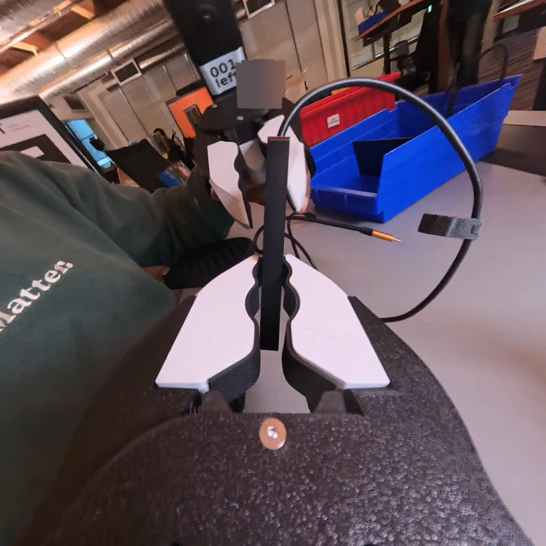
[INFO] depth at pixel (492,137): 37.4 centimeters
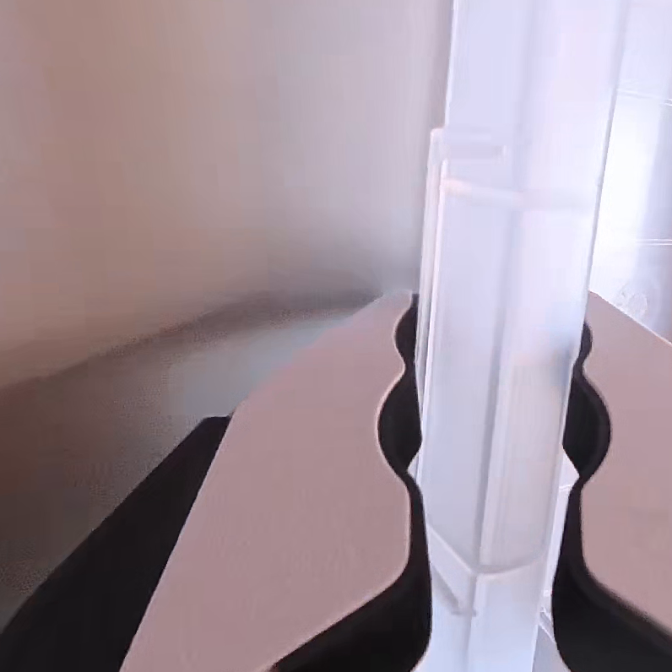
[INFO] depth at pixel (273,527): 8.2 centimeters
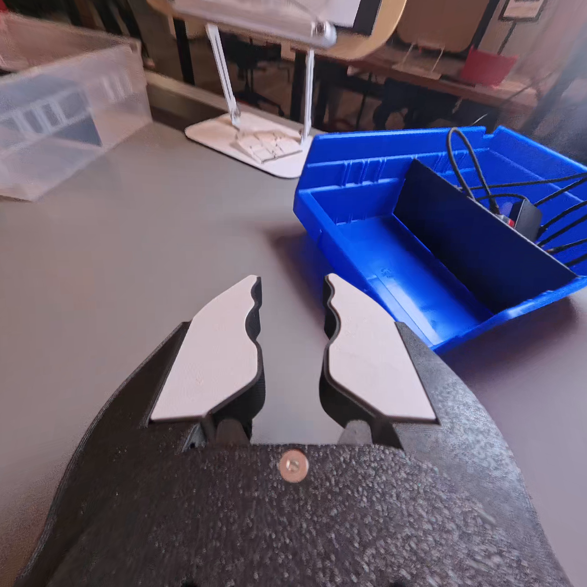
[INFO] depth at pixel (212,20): 30.1 centimeters
